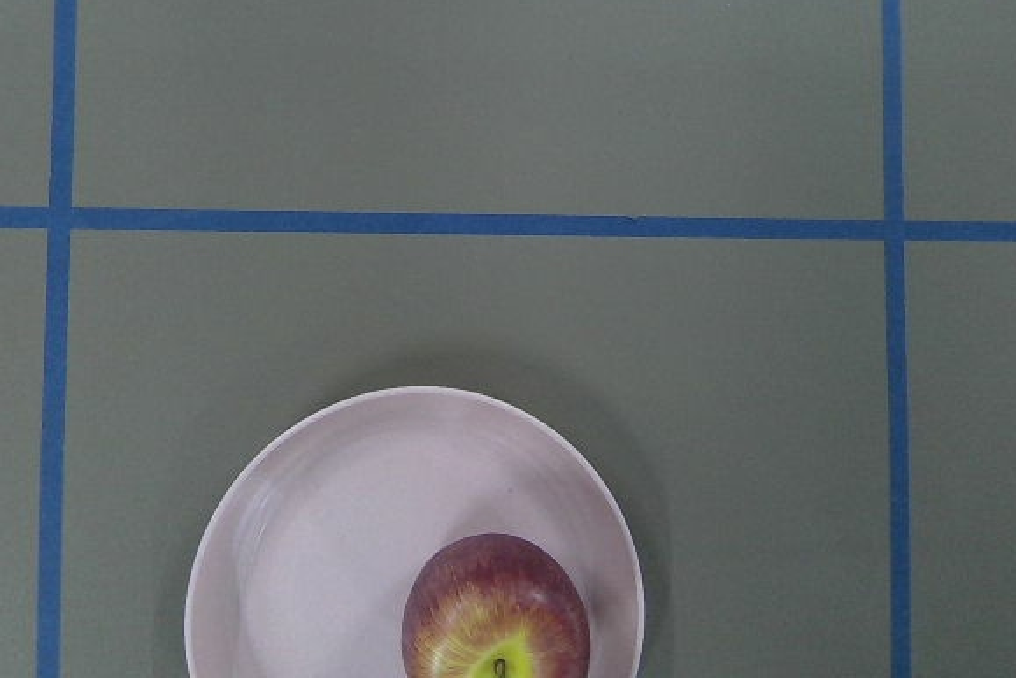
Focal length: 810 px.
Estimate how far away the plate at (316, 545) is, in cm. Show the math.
Physical size: about 18.5 cm
Edges: (206, 532), (629, 532)
Size in the image = 629 - 206 = 423 px
Depth = focal length * physical size / size in the image = 810 * 18.5 / 423 = 35.4 cm
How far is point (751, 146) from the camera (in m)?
0.402
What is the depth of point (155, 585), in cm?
37.4
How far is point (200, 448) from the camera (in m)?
0.378
